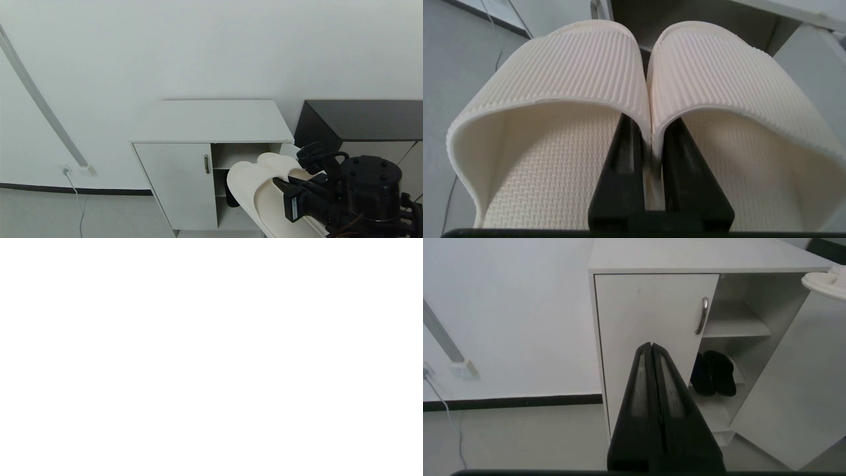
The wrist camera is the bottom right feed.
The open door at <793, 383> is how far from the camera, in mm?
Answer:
approximately 559 millimetres
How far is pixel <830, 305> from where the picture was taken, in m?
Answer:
approximately 0.432 metres
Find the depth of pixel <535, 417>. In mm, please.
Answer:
approximately 956 millimetres
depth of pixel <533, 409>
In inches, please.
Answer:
approximately 38.8 inches
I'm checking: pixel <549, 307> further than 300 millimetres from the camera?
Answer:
yes
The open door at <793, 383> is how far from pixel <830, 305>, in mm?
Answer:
approximately 215 millimetres
